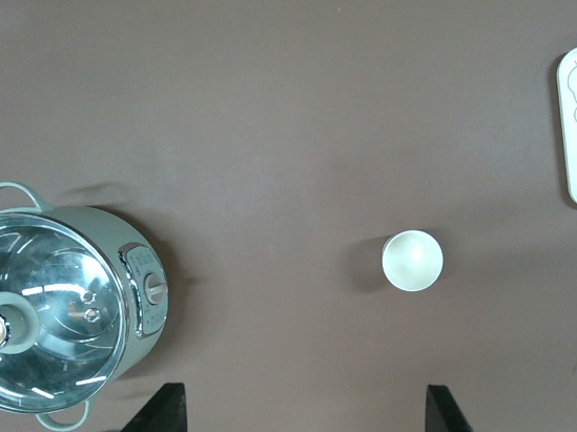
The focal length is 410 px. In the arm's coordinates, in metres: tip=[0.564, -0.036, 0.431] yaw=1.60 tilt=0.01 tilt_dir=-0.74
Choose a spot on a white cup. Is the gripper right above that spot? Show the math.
White cup: pixel (413, 259)
Going straight down, the gripper lands at: (326, 267)
Error right in the picture ~ 0.114 m
Error up in the picture ~ 0.019 m
Picture right, in the arm's axes = (cos(yaw), sin(yaw)) = (cos(1.60), sin(1.60)) = (-0.029, 1.000)
Picture up, in the arm's axes = (-sin(yaw), cos(yaw)) = (-1.000, -0.029)
Move = error right * picture right + error up * picture up = 0.114 * (-0.029, 1.000) + 0.019 * (-1.000, -0.029) = (-0.022, 0.113) m
Target = tip + move = (0.564, -0.036) + (-0.022, 0.113) = (0.542, 0.077) m
Distance to move = sqrt((-0.022)**2 + 0.113**2) = 0.115 m
Lined up (within 0.02 m)? 0.115 >= 0.02, so no
